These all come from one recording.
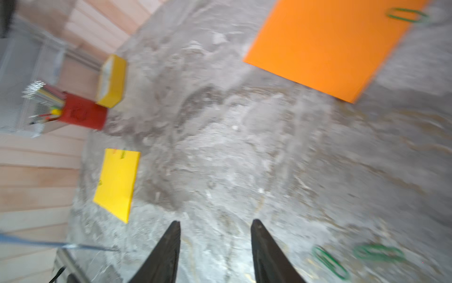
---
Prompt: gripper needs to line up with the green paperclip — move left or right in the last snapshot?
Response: right

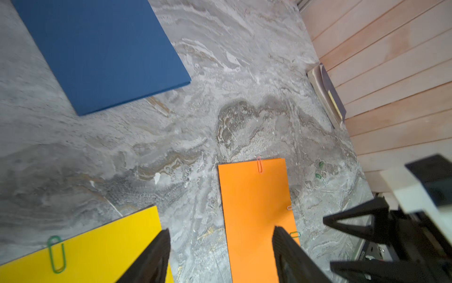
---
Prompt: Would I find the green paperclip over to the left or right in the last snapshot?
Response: left

